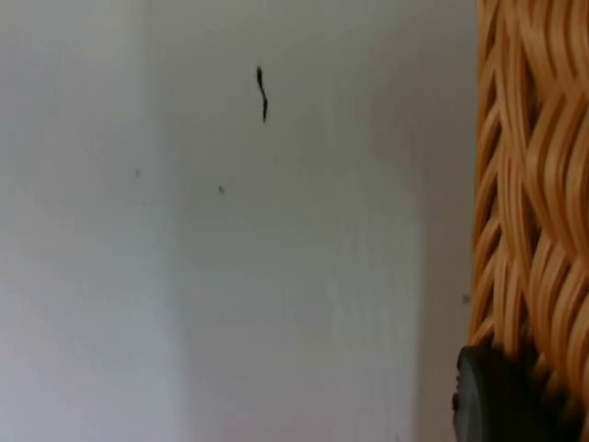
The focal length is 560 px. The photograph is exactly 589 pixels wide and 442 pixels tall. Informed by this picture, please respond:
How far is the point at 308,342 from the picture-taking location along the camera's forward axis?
0.176 m

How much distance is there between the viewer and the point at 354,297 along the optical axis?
0.177 meters

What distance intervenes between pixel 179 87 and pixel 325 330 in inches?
3.32

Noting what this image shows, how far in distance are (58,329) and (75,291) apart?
0.011 metres

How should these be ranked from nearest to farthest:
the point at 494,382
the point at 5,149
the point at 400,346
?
the point at 494,382
the point at 5,149
the point at 400,346

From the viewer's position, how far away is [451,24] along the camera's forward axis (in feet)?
0.528

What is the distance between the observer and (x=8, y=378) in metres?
0.148

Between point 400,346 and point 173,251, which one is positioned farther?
point 400,346

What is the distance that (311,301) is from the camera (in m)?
0.173

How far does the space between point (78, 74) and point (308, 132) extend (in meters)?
0.061

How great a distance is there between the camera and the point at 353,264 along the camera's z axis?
174 mm

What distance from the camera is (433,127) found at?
0.168m

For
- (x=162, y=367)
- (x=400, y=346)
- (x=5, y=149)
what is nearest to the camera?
(x=5, y=149)

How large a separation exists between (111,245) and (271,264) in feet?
0.147

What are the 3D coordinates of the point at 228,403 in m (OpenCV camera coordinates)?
(-0.021, 0.052, 0.172)

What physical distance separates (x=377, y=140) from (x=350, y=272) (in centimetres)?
4.1

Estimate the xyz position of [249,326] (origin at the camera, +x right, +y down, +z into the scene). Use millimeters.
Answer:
(-14, 28, 168)

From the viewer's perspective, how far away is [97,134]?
0.142m

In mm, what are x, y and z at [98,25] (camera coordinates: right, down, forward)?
(-48, -49, 136)

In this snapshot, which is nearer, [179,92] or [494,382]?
[494,382]

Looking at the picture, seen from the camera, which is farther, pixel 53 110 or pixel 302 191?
pixel 302 191

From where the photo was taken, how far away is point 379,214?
0.172 metres

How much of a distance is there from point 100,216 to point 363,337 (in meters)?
0.089
